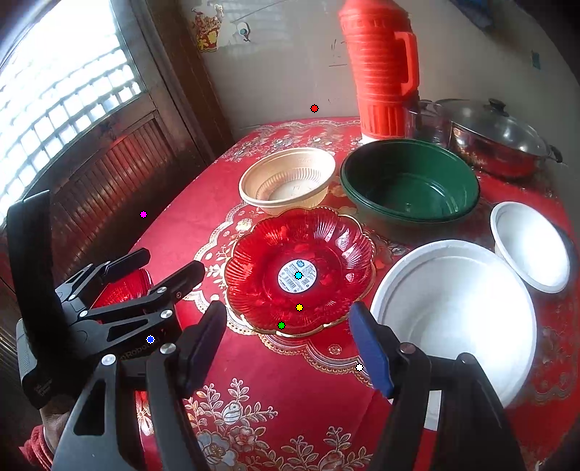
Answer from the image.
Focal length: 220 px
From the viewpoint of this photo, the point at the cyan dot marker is 246mm away.
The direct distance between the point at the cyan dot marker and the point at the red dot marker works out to 547mm.
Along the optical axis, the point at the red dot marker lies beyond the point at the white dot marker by 399mm.
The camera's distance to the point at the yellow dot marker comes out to 223mm.
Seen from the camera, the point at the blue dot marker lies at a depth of 95mm.
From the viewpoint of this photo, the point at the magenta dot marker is 605mm away.
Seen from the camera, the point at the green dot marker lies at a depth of 195mm.
